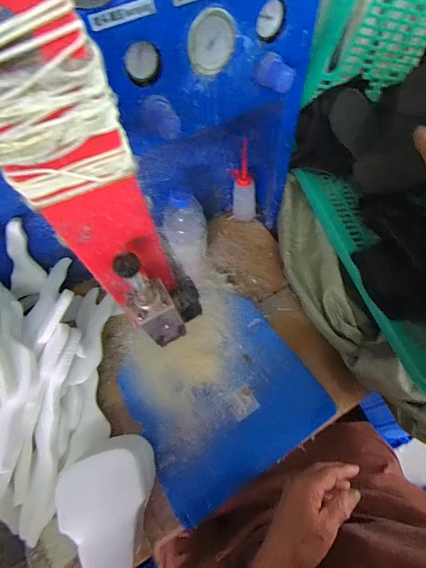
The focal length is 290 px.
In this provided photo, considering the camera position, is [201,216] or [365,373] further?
[201,216]

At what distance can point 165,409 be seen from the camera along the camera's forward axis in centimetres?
50.6

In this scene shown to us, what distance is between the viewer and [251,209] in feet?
2.253

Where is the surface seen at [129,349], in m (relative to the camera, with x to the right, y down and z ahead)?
(-0.159, 0.126, 0.559)

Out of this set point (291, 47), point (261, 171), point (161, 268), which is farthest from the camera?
point (261, 171)

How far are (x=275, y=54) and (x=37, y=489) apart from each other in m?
0.694

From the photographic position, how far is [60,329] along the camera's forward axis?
440 millimetres

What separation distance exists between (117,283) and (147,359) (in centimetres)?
33.1

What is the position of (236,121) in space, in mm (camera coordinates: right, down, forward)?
(45, -308, 554)

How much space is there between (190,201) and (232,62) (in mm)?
229

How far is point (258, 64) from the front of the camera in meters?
0.369

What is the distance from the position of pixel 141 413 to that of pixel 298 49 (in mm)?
591

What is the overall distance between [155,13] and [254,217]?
1.493 ft

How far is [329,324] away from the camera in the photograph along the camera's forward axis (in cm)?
51.5

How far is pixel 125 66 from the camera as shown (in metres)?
0.306

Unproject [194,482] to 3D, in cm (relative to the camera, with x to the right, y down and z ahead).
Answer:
(-2.9, 30.9, 45.5)

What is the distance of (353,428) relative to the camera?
1.785 feet

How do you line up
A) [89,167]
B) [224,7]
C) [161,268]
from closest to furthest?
[89,167] < [161,268] < [224,7]

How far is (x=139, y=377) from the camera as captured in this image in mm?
532

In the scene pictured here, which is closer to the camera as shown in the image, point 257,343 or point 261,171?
point 257,343

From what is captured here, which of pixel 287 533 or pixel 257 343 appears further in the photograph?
pixel 257 343

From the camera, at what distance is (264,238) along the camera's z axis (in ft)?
2.201

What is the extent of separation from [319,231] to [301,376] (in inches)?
10.55
